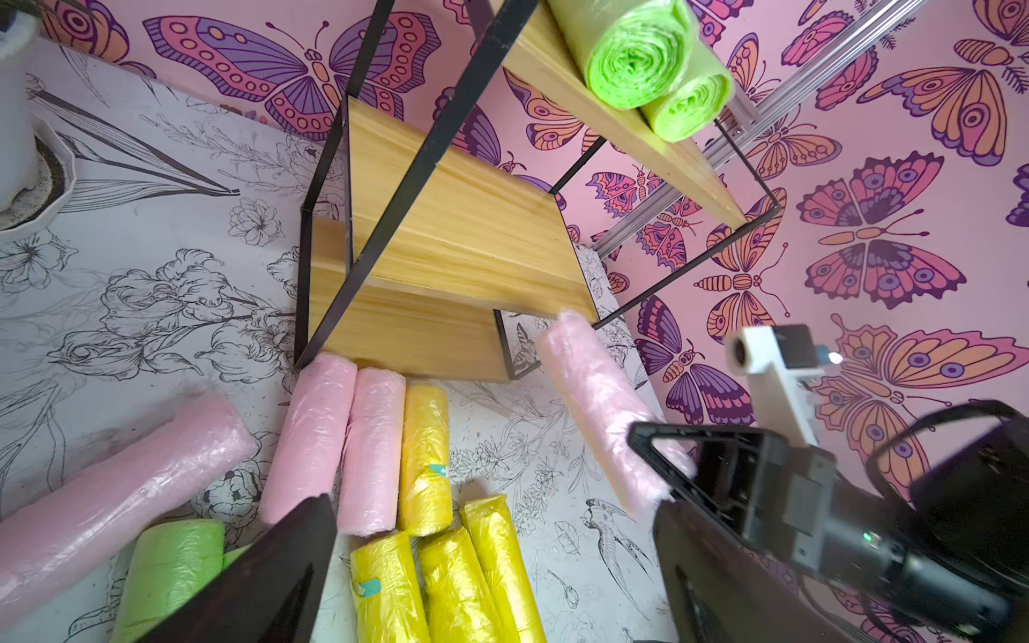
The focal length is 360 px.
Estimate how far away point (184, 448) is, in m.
0.257
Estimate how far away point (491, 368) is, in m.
0.519
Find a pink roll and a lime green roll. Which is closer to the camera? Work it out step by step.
Pink roll: at (87, 532), depth ~ 21.6 cm
Lime green roll: at (630, 41), depth ~ 17.6 cm
Compare the depths: 17.6 < 21.6
Answer: lime green roll
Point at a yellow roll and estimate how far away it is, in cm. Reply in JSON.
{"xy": [383, 581], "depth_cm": 29.3}
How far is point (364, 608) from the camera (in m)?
0.285
